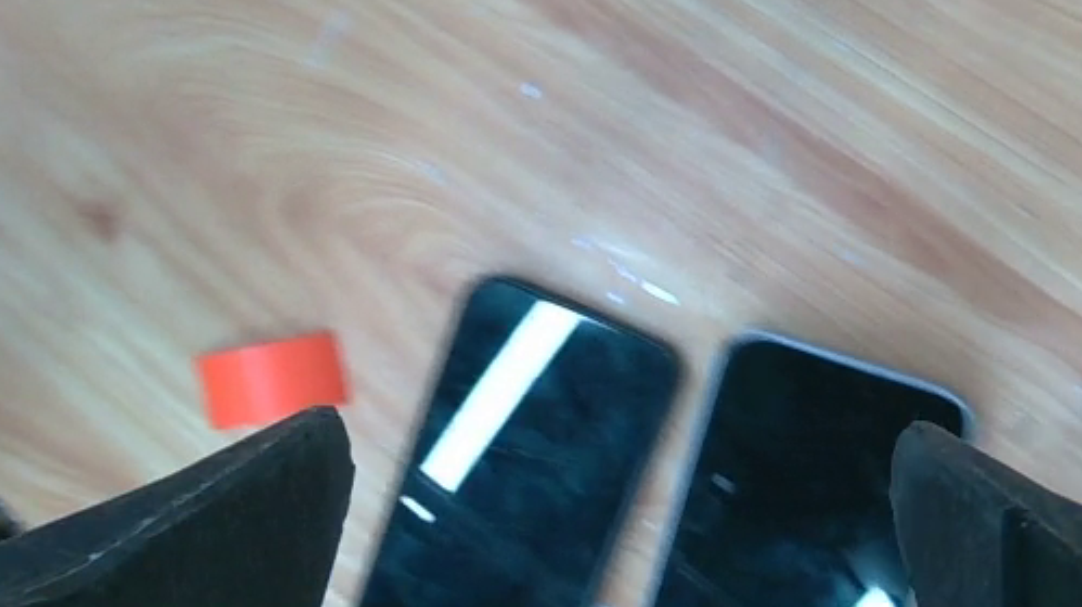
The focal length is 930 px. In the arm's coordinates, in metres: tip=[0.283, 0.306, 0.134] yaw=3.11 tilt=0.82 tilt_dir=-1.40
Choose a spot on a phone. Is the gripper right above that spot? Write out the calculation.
Phone: at (558, 380)
Spot straight below the gripper: (722, 355)
Gap right in the picture ≈ -0.049 m
Gap up in the picture ≈ -0.009 m
Picture right, in the arm's axes = (cos(yaw), sin(yaw)) = (cos(3.11), sin(3.11)) = (-1.000, 0.032)
Picture up, in the arm's axes = (-sin(yaw), cos(yaw)) = (-0.032, -1.000)
Move = gap right × picture right + gap up × picture up = -0.049 × (-1.000, 0.032) + (-0.009) × (-0.032, -1.000) = (0.049, 0.007) m
Target = tip + move = (0.283, 0.306) + (0.049, 0.007) = (0.332, 0.313) m
Distance to move = √(0.049² + 0.007²) = 0.049 m
Lined up (within 0.02 m)? 0.049 ≥ 0.02, so no
